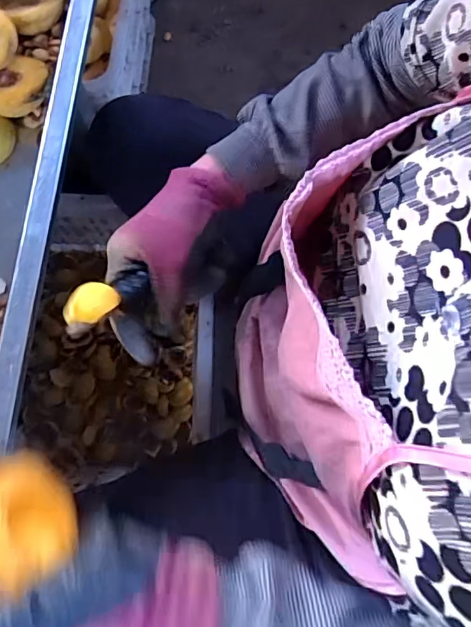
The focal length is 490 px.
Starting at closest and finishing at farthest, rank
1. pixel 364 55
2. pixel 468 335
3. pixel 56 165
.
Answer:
pixel 468 335 < pixel 364 55 < pixel 56 165

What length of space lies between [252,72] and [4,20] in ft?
1.989

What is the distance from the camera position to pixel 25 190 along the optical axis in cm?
45.0

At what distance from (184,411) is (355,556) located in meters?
0.433

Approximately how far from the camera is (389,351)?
0.958ft

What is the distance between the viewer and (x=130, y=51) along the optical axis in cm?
70.1

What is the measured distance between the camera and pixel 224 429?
52.8 cm

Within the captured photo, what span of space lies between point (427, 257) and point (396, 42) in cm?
17.0

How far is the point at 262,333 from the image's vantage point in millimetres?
443

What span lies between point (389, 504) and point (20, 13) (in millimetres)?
475

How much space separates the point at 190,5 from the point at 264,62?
208 millimetres

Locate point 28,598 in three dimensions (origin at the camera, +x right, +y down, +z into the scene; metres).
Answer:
(-0.098, 0.125, 0.257)

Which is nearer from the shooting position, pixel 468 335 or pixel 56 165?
pixel 468 335

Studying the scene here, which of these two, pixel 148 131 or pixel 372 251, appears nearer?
pixel 372 251

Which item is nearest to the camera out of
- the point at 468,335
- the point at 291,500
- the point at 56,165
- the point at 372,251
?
the point at 468,335

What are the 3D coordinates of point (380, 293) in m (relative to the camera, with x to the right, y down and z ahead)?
(0.080, -0.016, 0.298)

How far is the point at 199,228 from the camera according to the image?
0.362 meters

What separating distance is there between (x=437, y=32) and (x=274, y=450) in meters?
0.325

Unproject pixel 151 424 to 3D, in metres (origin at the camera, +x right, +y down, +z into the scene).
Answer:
(-0.134, 0.156, 0.806)

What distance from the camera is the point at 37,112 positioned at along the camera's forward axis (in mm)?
434

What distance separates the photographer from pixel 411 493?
270 mm

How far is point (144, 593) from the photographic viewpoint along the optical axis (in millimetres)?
276

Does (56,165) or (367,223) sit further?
(56,165)
